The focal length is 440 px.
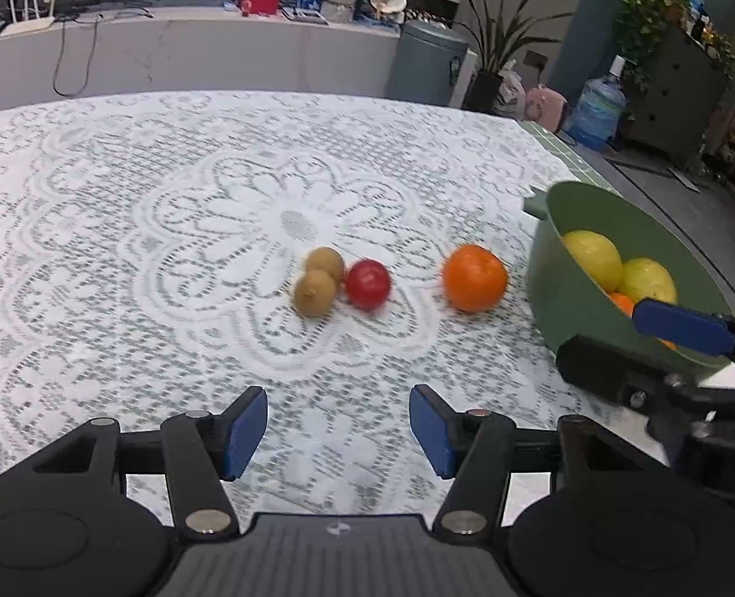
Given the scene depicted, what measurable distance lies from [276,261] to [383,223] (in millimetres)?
106

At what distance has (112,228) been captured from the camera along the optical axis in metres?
0.273

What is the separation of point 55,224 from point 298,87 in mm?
1437

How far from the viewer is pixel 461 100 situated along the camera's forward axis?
70.74 inches

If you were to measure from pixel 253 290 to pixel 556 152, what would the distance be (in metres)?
0.567

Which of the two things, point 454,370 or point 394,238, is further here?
point 394,238

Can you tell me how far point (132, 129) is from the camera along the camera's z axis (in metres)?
0.373

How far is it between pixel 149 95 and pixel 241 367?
402mm

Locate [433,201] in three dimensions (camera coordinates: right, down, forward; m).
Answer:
(0.063, -0.091, 0.399)

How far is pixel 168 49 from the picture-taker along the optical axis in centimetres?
118.7

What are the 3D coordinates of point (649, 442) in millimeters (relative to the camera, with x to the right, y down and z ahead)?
(208, 105, 258)

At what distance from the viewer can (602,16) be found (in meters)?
1.880

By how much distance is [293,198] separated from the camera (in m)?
0.345

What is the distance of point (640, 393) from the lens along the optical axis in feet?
0.407

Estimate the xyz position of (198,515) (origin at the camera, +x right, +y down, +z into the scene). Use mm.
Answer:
(-27, 36, 62)

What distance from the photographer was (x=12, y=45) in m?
0.885

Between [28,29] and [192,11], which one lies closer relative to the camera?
[28,29]

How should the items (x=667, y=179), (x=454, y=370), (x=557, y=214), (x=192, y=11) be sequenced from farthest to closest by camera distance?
(x=667, y=179) > (x=192, y=11) > (x=557, y=214) > (x=454, y=370)

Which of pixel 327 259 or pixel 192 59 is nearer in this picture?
pixel 327 259

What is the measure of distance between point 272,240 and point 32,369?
18.3 cm

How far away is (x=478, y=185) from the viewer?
17.79 inches

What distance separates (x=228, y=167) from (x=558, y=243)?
0.909 feet

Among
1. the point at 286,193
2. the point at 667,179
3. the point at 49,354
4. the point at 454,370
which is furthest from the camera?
the point at 667,179
